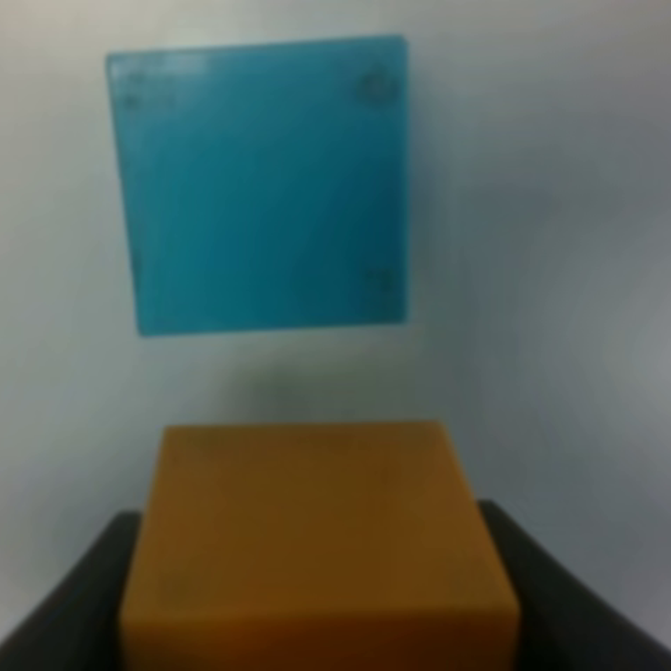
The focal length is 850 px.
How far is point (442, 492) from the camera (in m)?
0.110
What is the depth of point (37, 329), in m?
0.167
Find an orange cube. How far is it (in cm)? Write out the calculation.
Location: (316, 552)
Edges: (136, 546), (492, 546)
Size in pixels = 492 − 136 = 356 px
Physical size ≈ 4.2 cm
Distance = focal length × physical size ÷ size in pixels = 850 × 4.2 ÷ 356 = 10.0 cm
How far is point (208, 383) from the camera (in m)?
0.172
